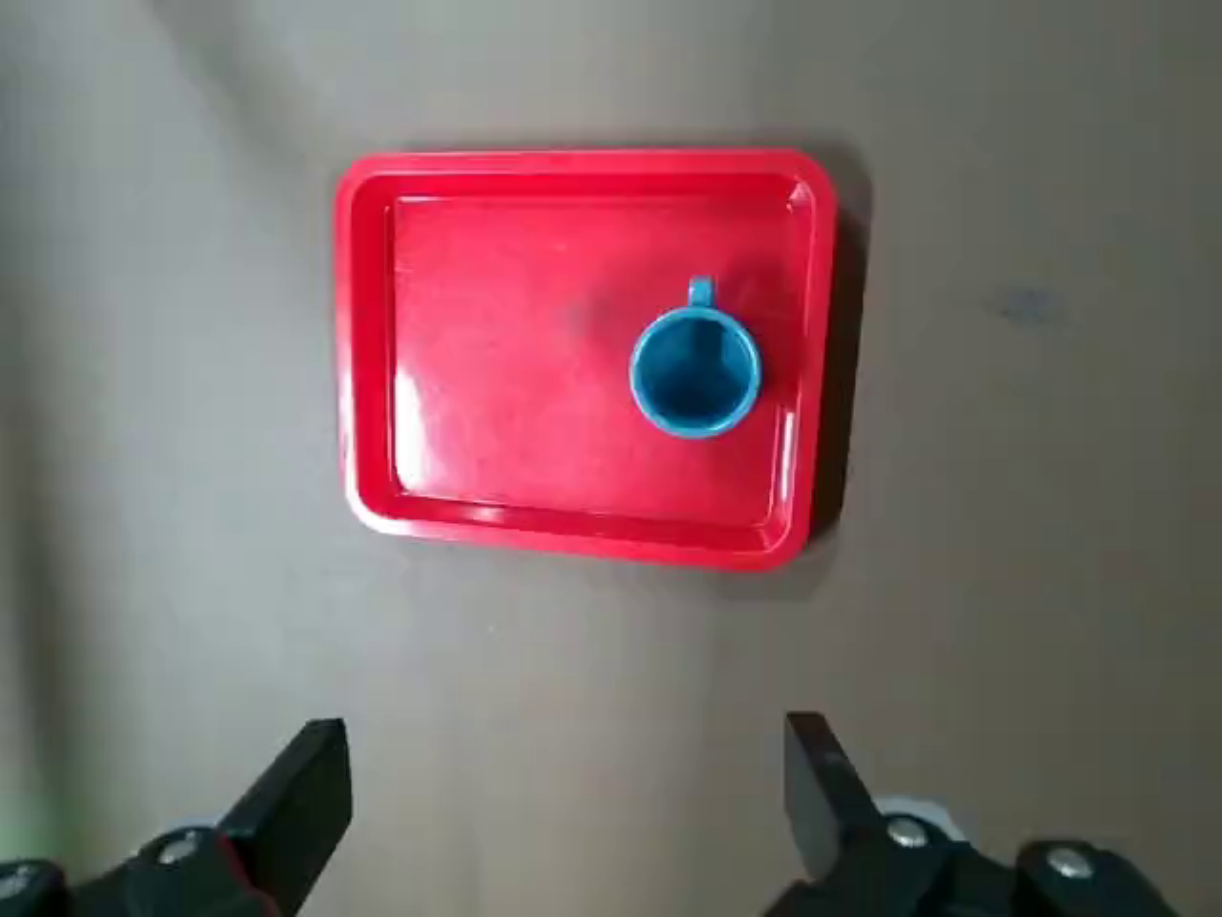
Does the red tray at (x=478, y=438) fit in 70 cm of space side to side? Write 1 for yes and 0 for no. 1
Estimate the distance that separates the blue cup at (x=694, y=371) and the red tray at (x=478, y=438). 16.6 cm
